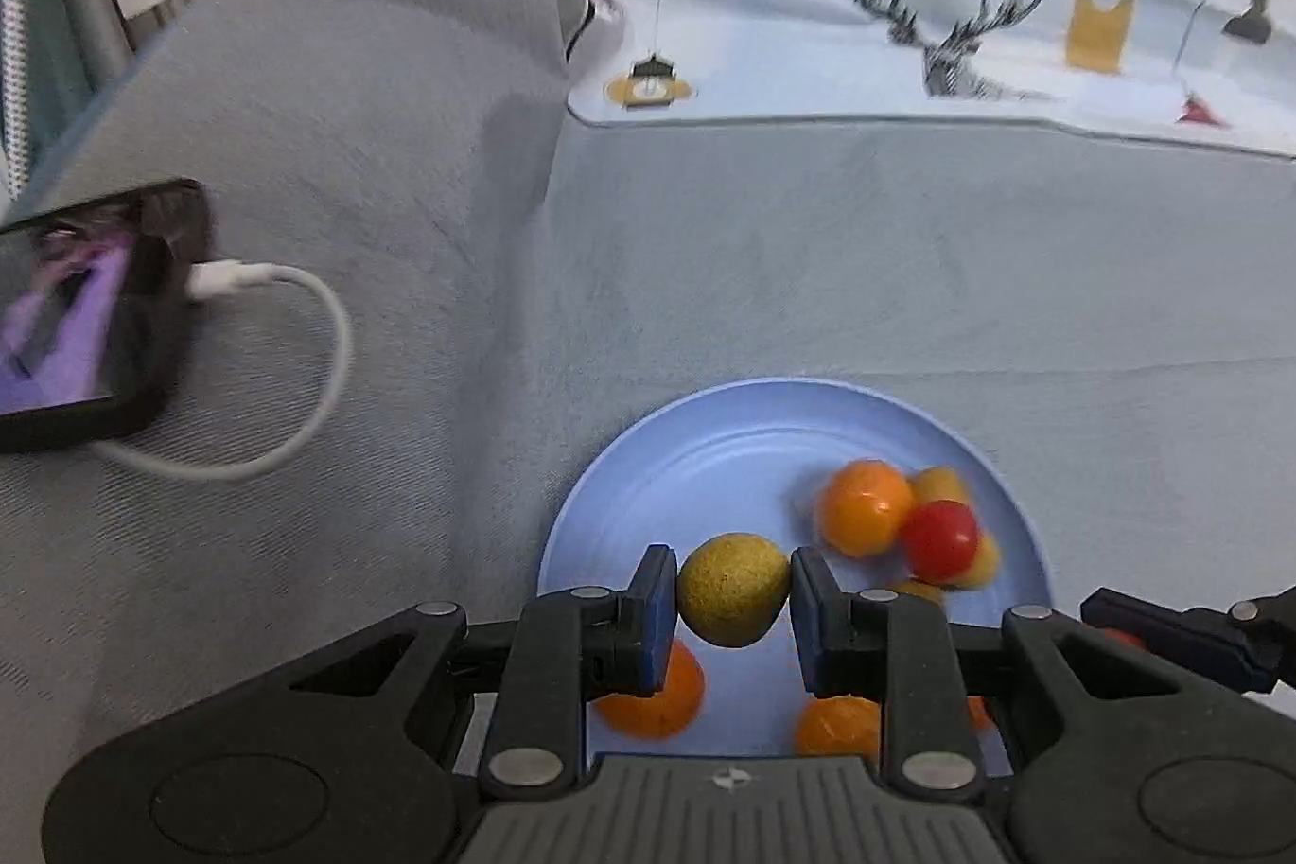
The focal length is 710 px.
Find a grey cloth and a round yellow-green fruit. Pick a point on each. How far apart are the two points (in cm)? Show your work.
Grey cloth: at (947, 290), depth ≈ 37.2 cm
Round yellow-green fruit: at (734, 589), depth ≈ 13.0 cm
Difference across the image ≈ 14.8 cm
Depth difference = 37.2 - 13.0 = 24.2 cm
Distance = √(difference across the image² + depth difference²) = √(14.8² + 24.2²) = 28.4 cm
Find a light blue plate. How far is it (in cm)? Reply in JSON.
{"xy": [663, 461], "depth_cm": 28.0}
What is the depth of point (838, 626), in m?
0.10
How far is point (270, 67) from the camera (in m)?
0.19
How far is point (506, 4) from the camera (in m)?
0.28
